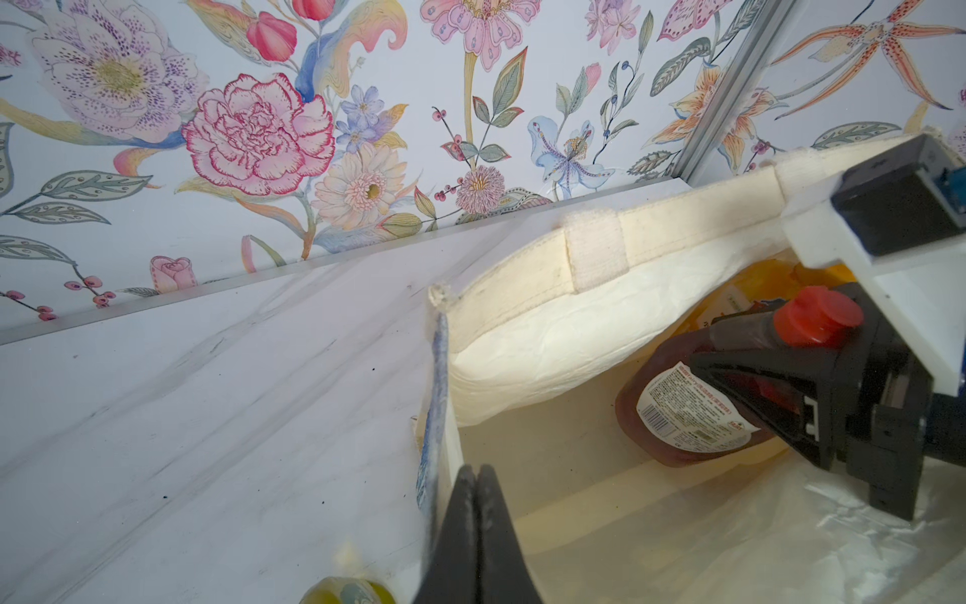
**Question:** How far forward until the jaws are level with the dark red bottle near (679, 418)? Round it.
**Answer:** approx. 0.13 m

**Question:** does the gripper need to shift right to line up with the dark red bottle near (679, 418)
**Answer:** yes

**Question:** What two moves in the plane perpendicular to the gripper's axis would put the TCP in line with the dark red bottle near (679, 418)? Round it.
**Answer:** right by 0.16 m / down by 0.11 m

